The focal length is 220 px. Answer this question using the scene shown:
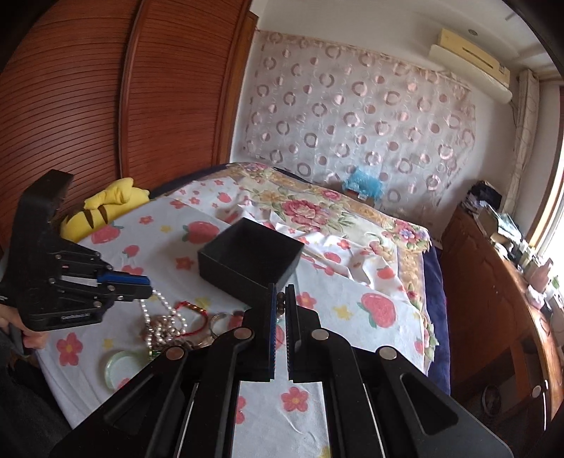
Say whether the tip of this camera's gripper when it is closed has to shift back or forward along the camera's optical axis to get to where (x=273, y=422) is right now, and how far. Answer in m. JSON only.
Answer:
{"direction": "forward", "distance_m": 0.051}

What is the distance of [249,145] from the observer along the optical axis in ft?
7.393

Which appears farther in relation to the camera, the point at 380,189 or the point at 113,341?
the point at 380,189

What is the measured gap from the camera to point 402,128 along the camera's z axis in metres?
1.563

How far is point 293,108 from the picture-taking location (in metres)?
1.876

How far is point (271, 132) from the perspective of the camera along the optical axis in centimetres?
208.7

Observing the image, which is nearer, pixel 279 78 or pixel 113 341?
pixel 113 341

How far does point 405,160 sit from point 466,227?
0.836 metres

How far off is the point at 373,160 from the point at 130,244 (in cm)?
204.1

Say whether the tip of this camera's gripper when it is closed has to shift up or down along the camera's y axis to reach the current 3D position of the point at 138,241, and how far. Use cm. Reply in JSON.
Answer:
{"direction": "up", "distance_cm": 2.9}

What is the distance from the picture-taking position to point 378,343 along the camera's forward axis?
291 millimetres

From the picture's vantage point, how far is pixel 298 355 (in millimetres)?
74

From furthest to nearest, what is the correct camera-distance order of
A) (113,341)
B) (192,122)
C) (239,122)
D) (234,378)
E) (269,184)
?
(239,122) → (269,184) → (192,122) → (113,341) → (234,378)

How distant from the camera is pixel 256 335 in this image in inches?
3.22

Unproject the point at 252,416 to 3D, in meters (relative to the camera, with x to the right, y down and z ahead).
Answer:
(-0.033, 0.203, 0.182)

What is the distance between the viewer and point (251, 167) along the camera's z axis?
1470 millimetres

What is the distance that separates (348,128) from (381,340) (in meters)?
1.954

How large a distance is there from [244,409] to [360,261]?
2.547 feet

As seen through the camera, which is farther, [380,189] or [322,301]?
[380,189]

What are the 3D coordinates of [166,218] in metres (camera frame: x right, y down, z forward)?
(-0.260, -0.042, 0.446)

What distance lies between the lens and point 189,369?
6.5 cm

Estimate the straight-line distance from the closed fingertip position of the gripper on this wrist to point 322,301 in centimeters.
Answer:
23.9

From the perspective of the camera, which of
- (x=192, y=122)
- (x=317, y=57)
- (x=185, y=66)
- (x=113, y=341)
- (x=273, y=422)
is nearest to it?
(x=273, y=422)

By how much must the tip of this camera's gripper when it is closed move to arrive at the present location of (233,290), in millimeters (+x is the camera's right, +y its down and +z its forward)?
(-71, 42, 181)

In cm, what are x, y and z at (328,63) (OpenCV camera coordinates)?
(43.8, -163.2, 151.4)

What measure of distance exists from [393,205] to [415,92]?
1.141 m

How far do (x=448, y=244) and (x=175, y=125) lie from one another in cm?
233.9
